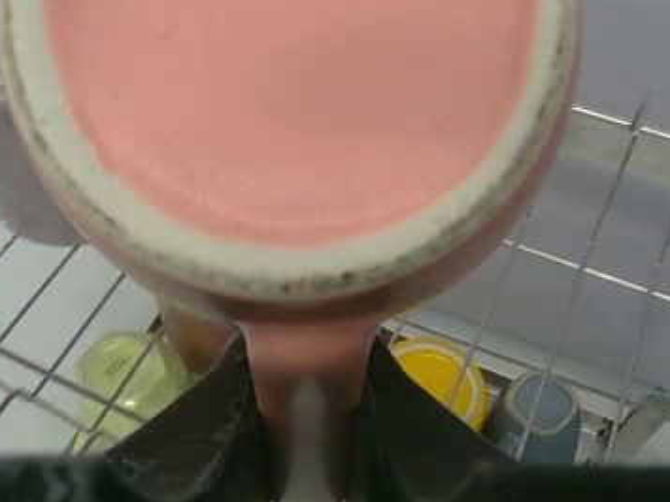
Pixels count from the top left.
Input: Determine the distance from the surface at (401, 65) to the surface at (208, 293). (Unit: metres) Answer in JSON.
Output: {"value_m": 0.029}
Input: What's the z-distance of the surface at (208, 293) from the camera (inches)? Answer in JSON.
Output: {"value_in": 2.9}
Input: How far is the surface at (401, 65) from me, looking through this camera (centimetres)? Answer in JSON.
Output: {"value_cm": 7.1}
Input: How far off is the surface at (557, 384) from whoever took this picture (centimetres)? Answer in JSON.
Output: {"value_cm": 49.5}
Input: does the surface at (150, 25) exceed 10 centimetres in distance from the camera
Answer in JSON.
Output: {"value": false}
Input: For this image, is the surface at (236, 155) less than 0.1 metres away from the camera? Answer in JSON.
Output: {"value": true}
